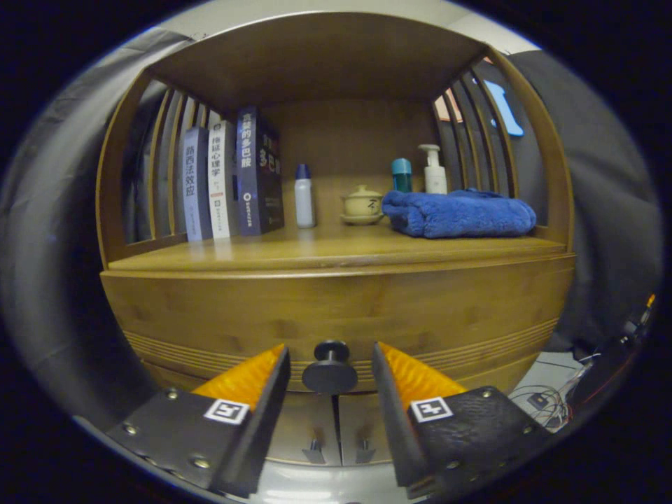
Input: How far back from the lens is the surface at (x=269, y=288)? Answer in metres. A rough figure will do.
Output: 0.16
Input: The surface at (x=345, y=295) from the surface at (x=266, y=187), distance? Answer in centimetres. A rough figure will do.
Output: 33
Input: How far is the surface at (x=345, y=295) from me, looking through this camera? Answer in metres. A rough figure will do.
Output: 0.16
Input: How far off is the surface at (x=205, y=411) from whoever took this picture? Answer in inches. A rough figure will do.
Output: 2
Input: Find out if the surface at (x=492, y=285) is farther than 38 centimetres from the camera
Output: No
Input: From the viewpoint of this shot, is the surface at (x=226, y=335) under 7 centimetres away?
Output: No
